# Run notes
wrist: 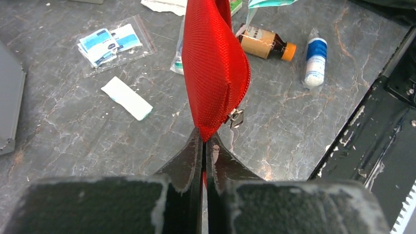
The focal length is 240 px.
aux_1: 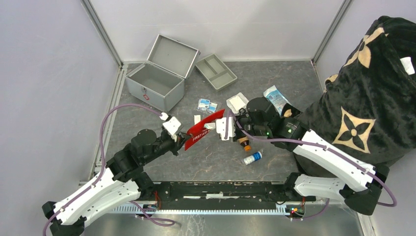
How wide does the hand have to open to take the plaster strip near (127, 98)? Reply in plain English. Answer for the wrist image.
My estimate is 3.0 cm.
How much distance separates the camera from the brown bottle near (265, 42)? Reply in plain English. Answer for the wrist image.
Close to 38.6 cm.
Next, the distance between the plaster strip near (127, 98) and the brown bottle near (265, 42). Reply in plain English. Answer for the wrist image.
Best guess: 23.9 cm.
